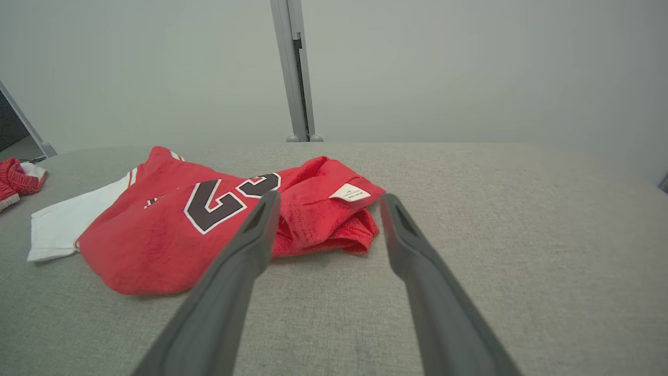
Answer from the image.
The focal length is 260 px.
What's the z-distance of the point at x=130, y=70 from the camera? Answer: 0.681 m
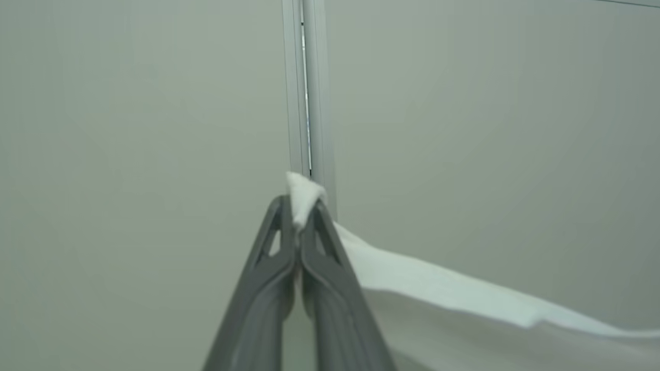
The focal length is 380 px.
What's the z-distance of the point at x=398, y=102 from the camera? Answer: 0.553 m
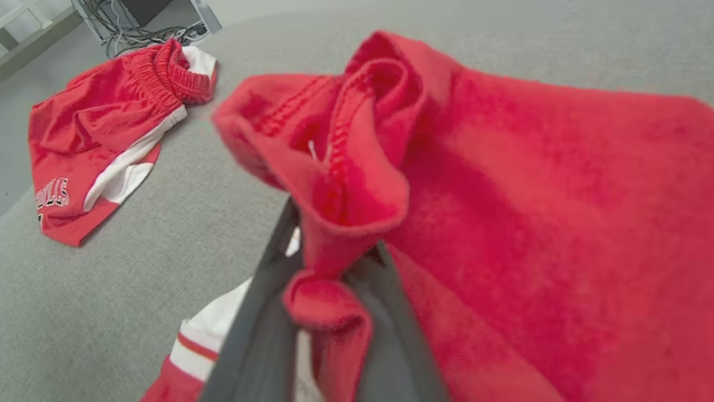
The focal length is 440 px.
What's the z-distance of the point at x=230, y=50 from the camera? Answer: 0.453 m
